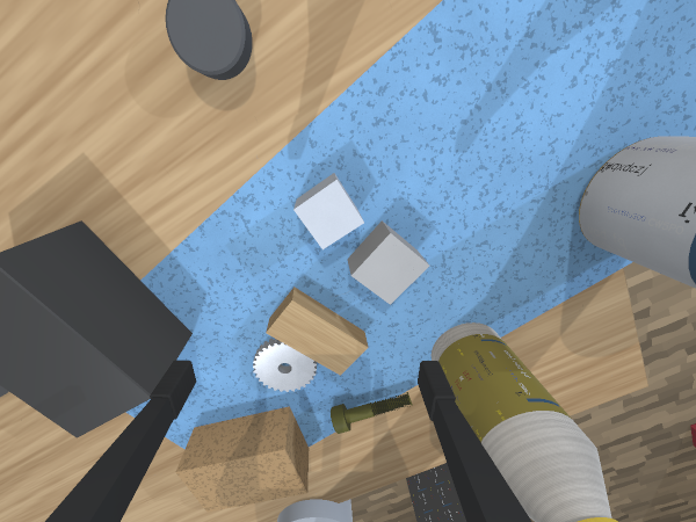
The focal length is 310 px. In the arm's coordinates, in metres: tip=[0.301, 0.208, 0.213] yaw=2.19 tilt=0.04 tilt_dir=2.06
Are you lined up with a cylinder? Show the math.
Cylinder: at (209, 34)
Spot straight below the gripper: (311, 257)
Gap right in the image ≈ -0.045 m
Gap up in the image ≈ 0.126 m
Image right, in the arm's axes = (cos(yaw), sin(yaw)) = (cos(2.19), sin(2.19)) = (-0.580, 0.814)
Image up, in the arm's axes = (-sin(yaw), cos(yaw)) = (-0.814, -0.580)
Move = gap right × image right + gap up × image up = -0.045 × (-0.580, 0.814) + 0.126 × (-0.814, -0.580) = (-0.076, -0.110) m
Goal = tip + move = (0.301, 0.208) + (-0.076, -0.110) = (0.225, 0.098) m
Distance to move = √((-0.076)² + (-0.110)²) = 0.134 m
Lined up (within 0.02 m)? 0.134 ≥ 0.02, so no
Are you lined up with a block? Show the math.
Block: at (386, 263)
Spot straight below the gripper: (311, 257)
Gap right in the image ≈ 0.048 m
Gap up in the image ≈ 0.007 m
Image right, in the arm's axes = (cos(yaw), sin(yaw)) = (cos(2.19), sin(2.19)) = (-0.580, 0.814)
Image up, in the arm's axes = (-sin(yaw), cos(yaw)) = (-0.814, -0.580)
Move = gap right × image right + gap up × image up = 0.048 × (-0.580, 0.814) + 0.007 × (-0.814, -0.580) = (-0.034, 0.035) m
Goal = tip + move = (0.301, 0.208) + (-0.034, 0.035) = (0.267, 0.243) m
Distance to move = √((-0.034)² + 0.035²) = 0.049 m
Lined up (within 0.02 m)? 0.049 ≥ 0.02, so no
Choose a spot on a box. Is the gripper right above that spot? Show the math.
Box: at (66, 328)
Spot straight below the gripper: (311, 257)
Gap right in the image ≈ -0.130 m
Gap up in the image ≈ -0.012 m
Image right, in the arm's axes = (cos(yaw), sin(yaw)) = (cos(2.19), sin(2.19)) = (-0.580, 0.814)
Image up, in the arm's axes = (-sin(yaw), cos(yaw)) = (-0.814, -0.580)
Move = gap right × image right + gap up × image up = -0.130 × (-0.580, 0.814) + (-0.012) × (-0.814, -0.580) = (0.085, -0.099) m
Goal = tip + move = (0.301, 0.208) + (0.085, -0.099) = (0.386, 0.109) m
Distance to move = √(0.085² + (-0.099)²) = 0.130 m
Lined up (within 0.02 m)? 0.130 ≥ 0.02, so no
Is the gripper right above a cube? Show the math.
Cube: at (327, 211)
Spot straight below the gripper: (311, 257)
Gap right in the image ≈ 0.011 m
Gap up in the image ≈ 0.041 m
Image right, in the arm's axes = (cos(yaw), sin(yaw)) = (cos(2.19), sin(2.19)) = (-0.580, 0.814)
Image up, in the arm's axes = (-sin(yaw), cos(yaw)) = (-0.814, -0.580)
Move = gap right × image right + gap up × image up = 0.011 × (-0.580, 0.814) + 0.041 × (-0.814, -0.580) = (-0.040, -0.015) m
Goal = tip + move = (0.301, 0.208) + (-0.040, -0.015) = (0.261, 0.193) m
Distance to move = √((-0.040)² + (-0.015)²) = 0.043 m
Lined up (within 0.02 m)? 0.043 ≥ 0.02, so no
